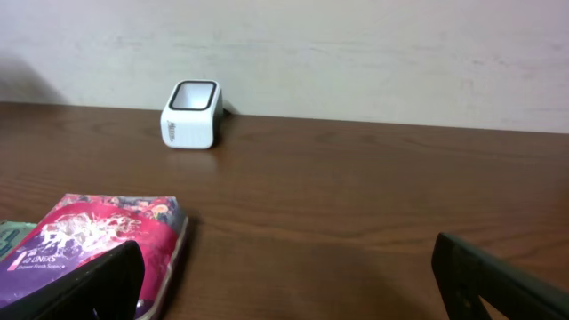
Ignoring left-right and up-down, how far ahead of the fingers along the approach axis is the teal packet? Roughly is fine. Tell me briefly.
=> 152 mm in the pointing direction.
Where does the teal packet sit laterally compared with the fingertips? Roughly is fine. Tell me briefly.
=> That's 263 mm to the left.
